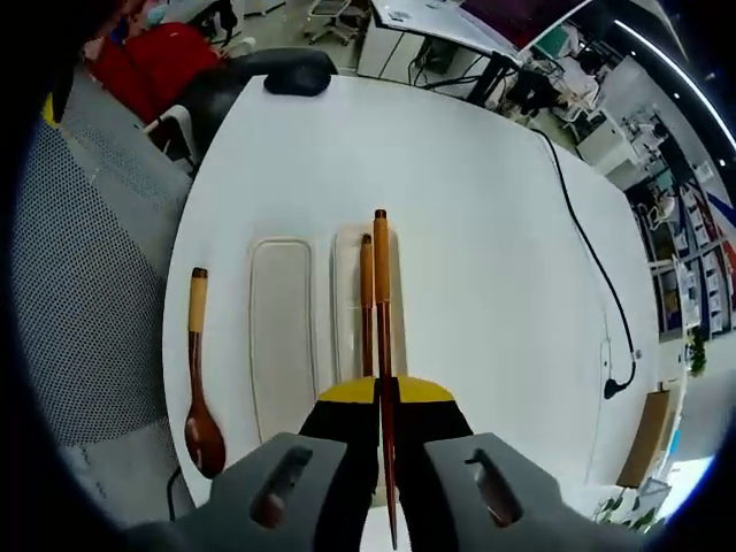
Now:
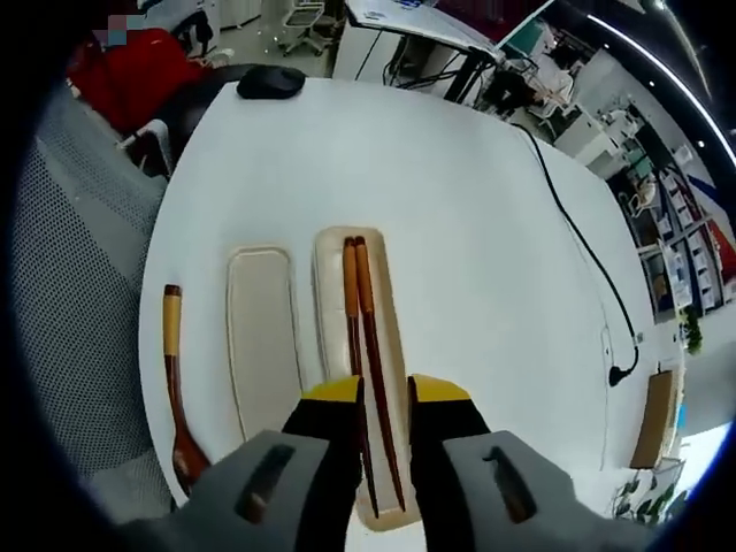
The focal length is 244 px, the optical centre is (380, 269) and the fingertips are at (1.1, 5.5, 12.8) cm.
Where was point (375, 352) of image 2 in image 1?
[385, 346]
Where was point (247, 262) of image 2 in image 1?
[271, 252]
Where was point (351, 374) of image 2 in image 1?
[363, 367]
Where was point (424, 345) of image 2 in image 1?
[430, 342]
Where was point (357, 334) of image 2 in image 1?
[370, 326]
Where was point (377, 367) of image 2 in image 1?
[387, 360]
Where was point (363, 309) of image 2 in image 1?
[378, 304]
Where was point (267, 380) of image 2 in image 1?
[282, 362]
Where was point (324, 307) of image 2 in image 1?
[340, 299]
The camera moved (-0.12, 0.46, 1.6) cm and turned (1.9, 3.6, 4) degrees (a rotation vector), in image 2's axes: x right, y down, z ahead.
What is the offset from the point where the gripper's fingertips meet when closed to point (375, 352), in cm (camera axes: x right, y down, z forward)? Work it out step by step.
Match in image 1: (385, 346)
Lens distortion: small
Corrected for the turn = (385, 346) rotated by (-1.9, -3.6, -4) degrees = (375, 355)
Disparity in y = 355 - 352 = 3 px, too small to triangulate
Estimated depth ~ 16.5 cm
Right of the camera ~ -0.4 cm
Down from the camera ~ 5.9 cm
From the fingertips = (right, down, depth) - fingertips = (-0.4, 5.9, 16.5) - (1.1, 5.5, 12.8) = (-1.5, 0.4, 3.7) cm
Is that point where the fingertips would close? no
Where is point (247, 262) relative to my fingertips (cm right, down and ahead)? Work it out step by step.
Match in image 1: (271, 252)
Lens distortion: too large to triangulate
Estimated depth ~ 17.0 cm
Right of the camera ~ -10.3 cm
Down from the camera ~ -0.5 cm
From the fingertips = (right, down, depth) - fingertips = (-10.3, -0.5, 17.0) - (1.1, 5.5, 12.8) = (-11.4, -6.0, 4.2) cm
Is that point where the fingertips would close? no
